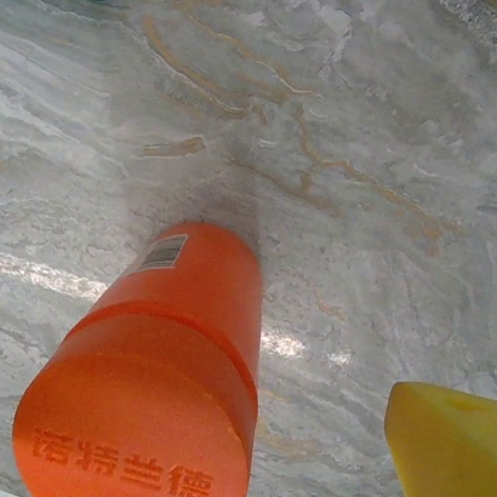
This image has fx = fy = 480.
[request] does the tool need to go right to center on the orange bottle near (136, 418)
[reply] No
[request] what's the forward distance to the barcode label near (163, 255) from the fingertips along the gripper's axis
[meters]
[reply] 0.060
